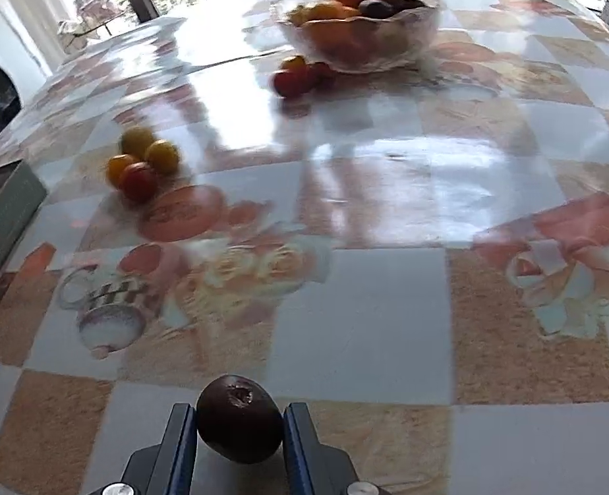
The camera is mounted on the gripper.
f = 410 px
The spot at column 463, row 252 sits 15.8 cm from the camera.
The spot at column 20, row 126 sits 42.4 cm from the camera.
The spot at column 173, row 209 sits 21.5 cm from the camera.
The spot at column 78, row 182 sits 26.7 cm from the camera.
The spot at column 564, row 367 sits 11.9 cm from the camera.
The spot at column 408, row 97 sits 24.2 cm from the camera.
